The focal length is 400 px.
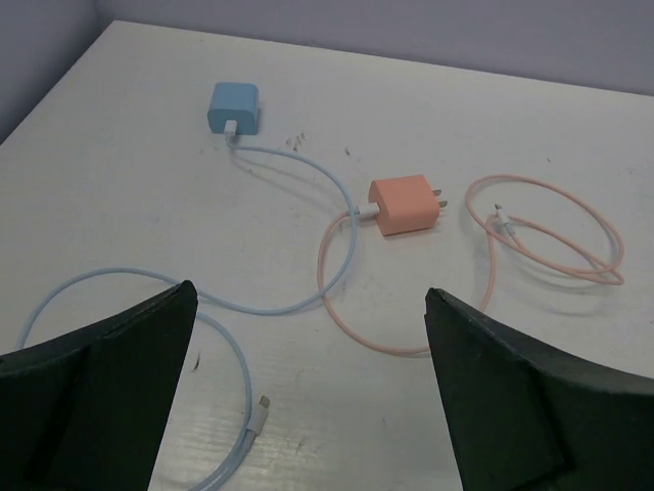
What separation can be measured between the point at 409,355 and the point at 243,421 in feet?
0.359

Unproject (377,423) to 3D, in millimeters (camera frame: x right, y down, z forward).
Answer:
(30, 102, 231)

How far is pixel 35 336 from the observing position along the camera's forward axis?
245 millimetres

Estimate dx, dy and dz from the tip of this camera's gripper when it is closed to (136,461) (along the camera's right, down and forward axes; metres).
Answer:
(-0.044, 0.039, -0.045)

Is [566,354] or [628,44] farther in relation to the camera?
[628,44]

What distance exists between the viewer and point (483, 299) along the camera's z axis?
286 mm

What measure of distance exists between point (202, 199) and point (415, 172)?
0.185 meters

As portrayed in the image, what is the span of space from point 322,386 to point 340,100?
0.292 metres

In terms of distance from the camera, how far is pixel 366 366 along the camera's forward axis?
251mm

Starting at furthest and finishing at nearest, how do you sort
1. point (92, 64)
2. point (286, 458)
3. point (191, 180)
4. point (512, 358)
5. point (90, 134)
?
point (92, 64) → point (90, 134) → point (191, 180) → point (286, 458) → point (512, 358)

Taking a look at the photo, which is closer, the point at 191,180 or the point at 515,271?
the point at 515,271

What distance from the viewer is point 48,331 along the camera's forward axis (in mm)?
247

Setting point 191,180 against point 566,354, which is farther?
point 191,180

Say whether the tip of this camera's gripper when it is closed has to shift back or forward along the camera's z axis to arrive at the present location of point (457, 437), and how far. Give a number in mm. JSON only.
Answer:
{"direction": "back", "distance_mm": 37}

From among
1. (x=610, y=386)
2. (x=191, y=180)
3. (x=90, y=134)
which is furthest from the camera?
(x=90, y=134)

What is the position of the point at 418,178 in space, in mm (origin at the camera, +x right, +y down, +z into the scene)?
(73, -55, 314)

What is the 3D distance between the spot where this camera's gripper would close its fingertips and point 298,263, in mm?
144

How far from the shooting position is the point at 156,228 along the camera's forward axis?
0.300 m

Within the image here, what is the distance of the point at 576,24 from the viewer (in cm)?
41.7

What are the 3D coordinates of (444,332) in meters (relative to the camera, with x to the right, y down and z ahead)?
(0.037, 0.027, 0.125)

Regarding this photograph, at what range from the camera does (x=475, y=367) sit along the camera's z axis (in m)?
0.099

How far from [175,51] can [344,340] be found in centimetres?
37.9

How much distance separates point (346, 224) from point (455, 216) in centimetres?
9.2

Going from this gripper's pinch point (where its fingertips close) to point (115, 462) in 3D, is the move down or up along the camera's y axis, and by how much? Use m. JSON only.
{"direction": "down", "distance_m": 0.034}

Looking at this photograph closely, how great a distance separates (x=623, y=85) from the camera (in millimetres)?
466

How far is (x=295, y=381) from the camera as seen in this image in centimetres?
24.2

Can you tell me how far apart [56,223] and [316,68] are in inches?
11.91
